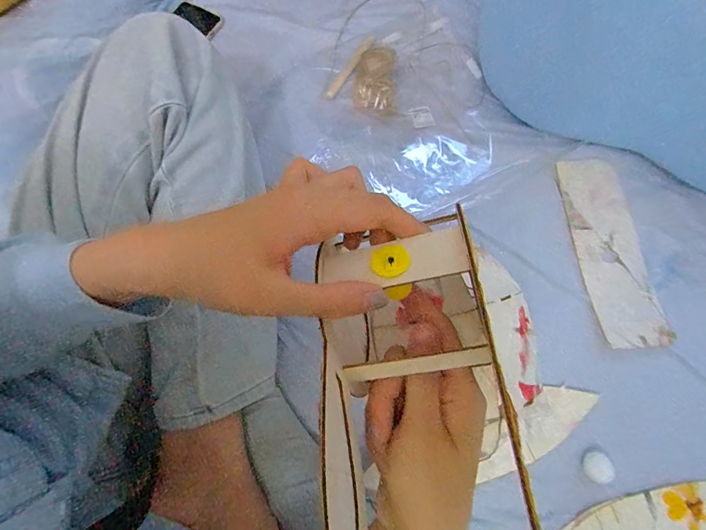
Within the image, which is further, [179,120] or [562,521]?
[562,521]

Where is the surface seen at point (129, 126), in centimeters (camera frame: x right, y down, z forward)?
(-19.9, -12.3, 34.1)

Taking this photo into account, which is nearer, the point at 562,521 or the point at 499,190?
the point at 562,521

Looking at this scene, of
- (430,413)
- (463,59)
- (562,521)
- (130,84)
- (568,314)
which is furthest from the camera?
(463,59)

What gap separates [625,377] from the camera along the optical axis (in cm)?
44.0

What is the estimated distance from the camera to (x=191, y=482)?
37.7cm

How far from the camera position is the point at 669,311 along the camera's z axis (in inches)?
18.71

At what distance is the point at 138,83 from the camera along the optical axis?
0.34 metres

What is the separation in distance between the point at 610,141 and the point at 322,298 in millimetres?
523

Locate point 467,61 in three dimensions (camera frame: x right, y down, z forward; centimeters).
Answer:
(17.1, -30.4, 57.5)

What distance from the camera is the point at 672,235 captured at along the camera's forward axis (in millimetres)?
499

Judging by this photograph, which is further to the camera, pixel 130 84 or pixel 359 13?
pixel 359 13

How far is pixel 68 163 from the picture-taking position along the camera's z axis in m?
0.35

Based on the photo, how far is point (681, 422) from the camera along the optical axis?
1.398 feet

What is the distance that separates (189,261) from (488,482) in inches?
15.57

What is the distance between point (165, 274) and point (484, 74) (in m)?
0.55

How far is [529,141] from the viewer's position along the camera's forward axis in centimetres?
54.5

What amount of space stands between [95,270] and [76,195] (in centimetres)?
18.7

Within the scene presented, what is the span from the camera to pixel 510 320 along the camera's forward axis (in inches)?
12.51

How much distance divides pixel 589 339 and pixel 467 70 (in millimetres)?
410

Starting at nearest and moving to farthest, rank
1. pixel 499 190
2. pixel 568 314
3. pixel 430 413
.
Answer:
pixel 430 413, pixel 568 314, pixel 499 190

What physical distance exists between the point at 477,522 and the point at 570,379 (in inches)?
7.46

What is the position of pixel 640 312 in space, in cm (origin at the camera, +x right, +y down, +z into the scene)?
(34.4, 5.6, 46.0)
